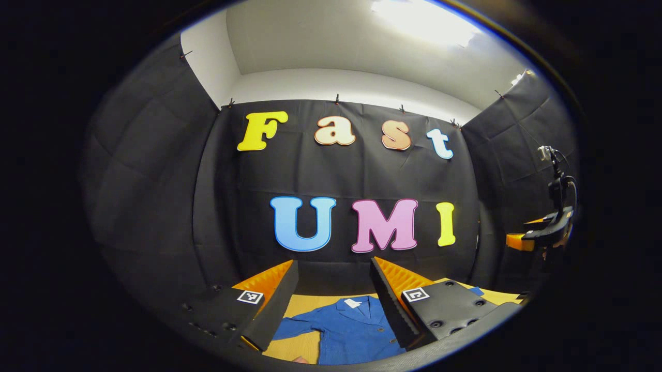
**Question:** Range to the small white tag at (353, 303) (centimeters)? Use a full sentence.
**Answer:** The picture puts the small white tag at (353, 303) at a depth of 53.5 cm.

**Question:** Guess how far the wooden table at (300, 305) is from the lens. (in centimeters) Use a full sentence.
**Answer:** In this image, the depth of the wooden table at (300, 305) is roughly 62.2 cm.

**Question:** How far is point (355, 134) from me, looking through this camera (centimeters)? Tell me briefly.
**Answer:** The distance from the camera to point (355, 134) is 93.8 cm.

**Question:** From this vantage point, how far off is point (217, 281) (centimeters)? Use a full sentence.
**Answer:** The estimated depth of point (217, 281) from the camera is 65.5 cm.

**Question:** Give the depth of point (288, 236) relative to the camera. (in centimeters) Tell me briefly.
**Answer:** Looking through the camera, point (288, 236) is about 77.3 cm away.

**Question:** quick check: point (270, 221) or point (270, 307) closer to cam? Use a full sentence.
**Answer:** Of point (270, 221) and point (270, 307), the shallower in depth is point (270, 307).

